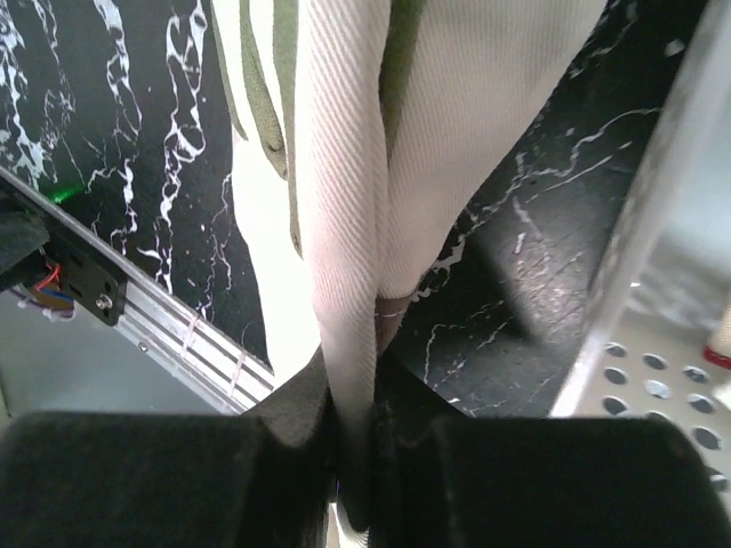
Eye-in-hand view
* **far object point <307, 62> vs point <458, 232>:** point <458, 232>
* **spatial distance point <387, 384> to point <185, 119>:** 0.223 m
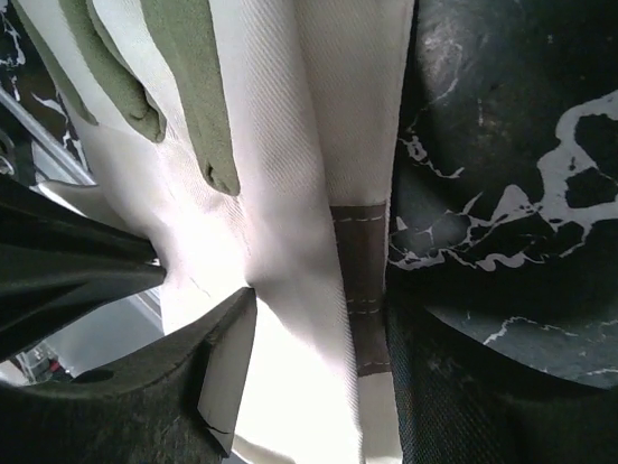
* **far object point <437, 296> vs point <461, 404>:** point <437, 296>
* **spatial distance point <243, 7> to point <437, 81>:** 0.045 m
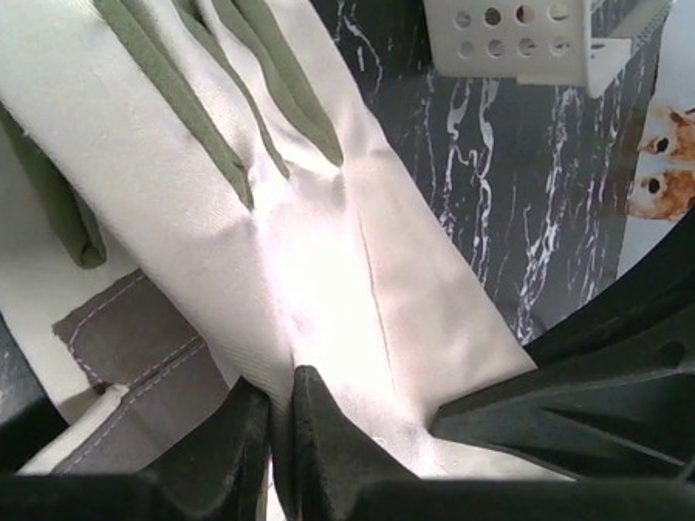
* **far object point <508, 84> vs point <627, 215>:** point <627, 215>
* **spatial distance point <561, 368> to point <627, 215>:** 0.593 m
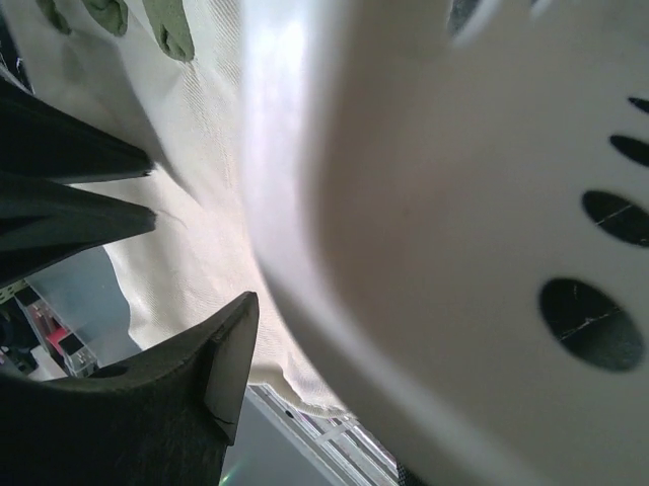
* **far object point <461, 137> vs point <165, 243>:** point <165, 243>
* **spatial distance point <483, 229> to point <165, 243>:** 0.159 m
